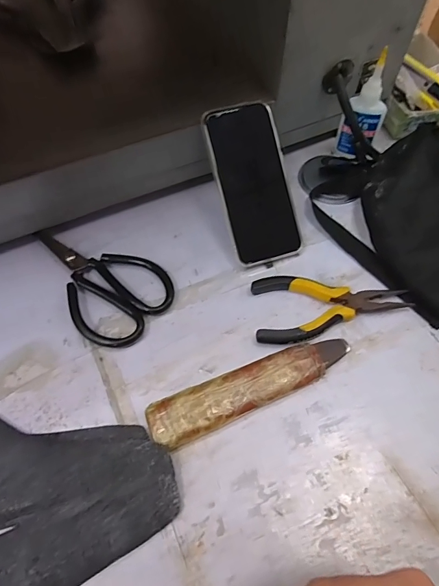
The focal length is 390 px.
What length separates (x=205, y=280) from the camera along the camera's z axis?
420 mm

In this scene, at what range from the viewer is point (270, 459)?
330 mm

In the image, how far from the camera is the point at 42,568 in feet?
0.943

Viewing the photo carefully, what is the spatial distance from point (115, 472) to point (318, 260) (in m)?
0.283

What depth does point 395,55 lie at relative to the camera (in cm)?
46.0

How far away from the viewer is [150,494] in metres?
0.310

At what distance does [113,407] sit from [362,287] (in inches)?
10.73

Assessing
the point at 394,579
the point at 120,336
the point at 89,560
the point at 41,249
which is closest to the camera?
the point at 394,579

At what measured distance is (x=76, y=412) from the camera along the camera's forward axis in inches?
13.86

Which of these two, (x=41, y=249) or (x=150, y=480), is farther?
(x=41, y=249)

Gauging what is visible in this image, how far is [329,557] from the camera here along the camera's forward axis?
0.296 meters

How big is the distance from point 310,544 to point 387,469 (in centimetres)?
8.5

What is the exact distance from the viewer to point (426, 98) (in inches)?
20.97

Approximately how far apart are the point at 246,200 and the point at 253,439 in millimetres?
235

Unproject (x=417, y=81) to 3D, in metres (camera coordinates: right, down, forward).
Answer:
(0.279, -0.298, 0.541)

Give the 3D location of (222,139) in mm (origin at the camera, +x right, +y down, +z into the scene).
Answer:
(4, -160, 408)

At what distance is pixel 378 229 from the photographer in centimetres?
41.7

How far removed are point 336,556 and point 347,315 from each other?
197mm

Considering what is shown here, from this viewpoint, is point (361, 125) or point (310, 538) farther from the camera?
point (361, 125)

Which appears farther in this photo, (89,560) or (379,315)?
(379,315)

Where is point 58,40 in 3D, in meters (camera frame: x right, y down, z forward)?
(-0.197, -0.310, 0.482)

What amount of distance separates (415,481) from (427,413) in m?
0.059

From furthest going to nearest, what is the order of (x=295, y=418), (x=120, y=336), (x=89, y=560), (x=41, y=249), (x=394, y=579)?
(x=41, y=249), (x=120, y=336), (x=295, y=418), (x=89, y=560), (x=394, y=579)
